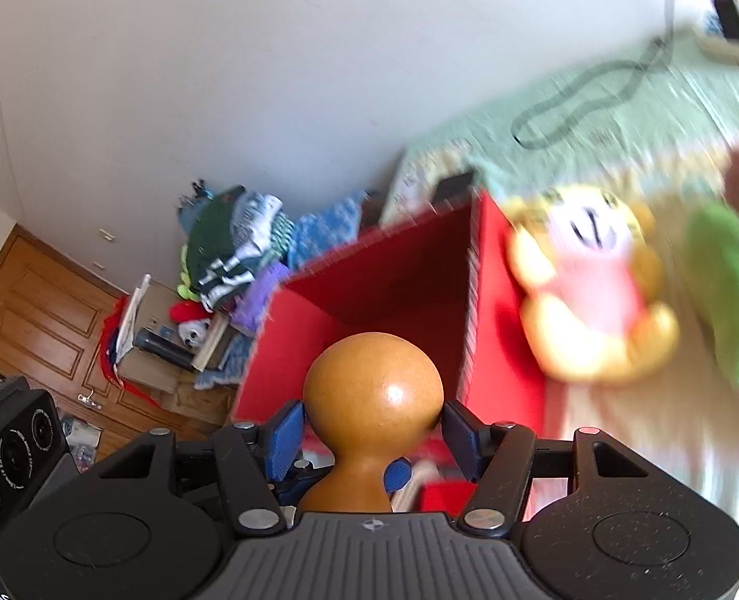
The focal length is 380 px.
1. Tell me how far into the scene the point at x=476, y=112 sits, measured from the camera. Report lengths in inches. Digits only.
23.4
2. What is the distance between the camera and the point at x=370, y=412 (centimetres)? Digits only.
10.9
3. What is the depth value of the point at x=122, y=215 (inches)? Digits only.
50.8
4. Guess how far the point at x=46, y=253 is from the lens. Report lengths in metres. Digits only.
1.817
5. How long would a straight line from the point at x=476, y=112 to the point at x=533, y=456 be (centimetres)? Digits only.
64.8
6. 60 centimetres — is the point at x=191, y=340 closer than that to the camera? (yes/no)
No.
